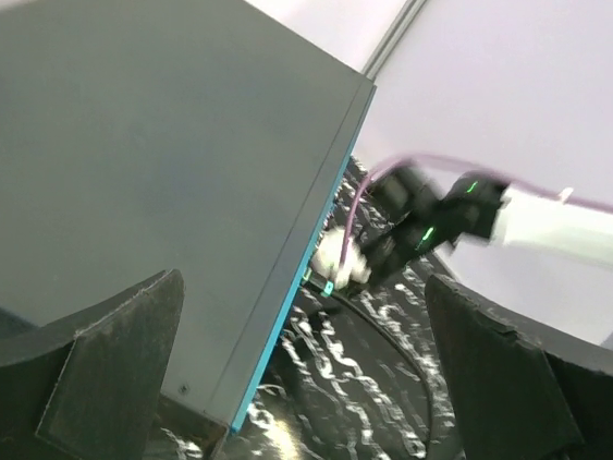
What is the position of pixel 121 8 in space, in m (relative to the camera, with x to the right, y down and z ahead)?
(-0.168, -0.202, 0.384)

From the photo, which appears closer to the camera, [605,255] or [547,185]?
[605,255]

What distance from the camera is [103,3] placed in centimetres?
37.6

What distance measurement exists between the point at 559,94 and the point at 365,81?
480 millimetres

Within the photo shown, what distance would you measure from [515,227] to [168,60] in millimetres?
399

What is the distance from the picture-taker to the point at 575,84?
0.758 metres

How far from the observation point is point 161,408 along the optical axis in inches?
8.59

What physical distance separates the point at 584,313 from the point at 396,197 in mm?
567

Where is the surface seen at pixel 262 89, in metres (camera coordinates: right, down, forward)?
(-0.042, -0.134, 0.405)

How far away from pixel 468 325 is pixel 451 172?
90.8cm

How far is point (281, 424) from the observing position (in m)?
0.547

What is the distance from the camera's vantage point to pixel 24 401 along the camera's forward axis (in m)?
0.068

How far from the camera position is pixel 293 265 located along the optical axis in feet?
0.960

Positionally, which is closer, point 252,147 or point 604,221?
point 252,147

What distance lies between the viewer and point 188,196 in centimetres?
28.7

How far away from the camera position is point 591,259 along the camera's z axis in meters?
0.454

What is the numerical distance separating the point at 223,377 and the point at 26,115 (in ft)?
0.679

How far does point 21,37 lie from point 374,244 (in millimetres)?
440

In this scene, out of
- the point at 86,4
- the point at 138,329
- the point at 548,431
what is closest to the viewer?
the point at 548,431

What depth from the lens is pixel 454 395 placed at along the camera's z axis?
4.76 inches

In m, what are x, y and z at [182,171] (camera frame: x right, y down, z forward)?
(-0.087, -0.041, 0.299)

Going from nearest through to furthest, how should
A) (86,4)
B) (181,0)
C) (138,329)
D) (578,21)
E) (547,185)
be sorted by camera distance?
(138,329) → (86,4) → (181,0) → (578,21) → (547,185)
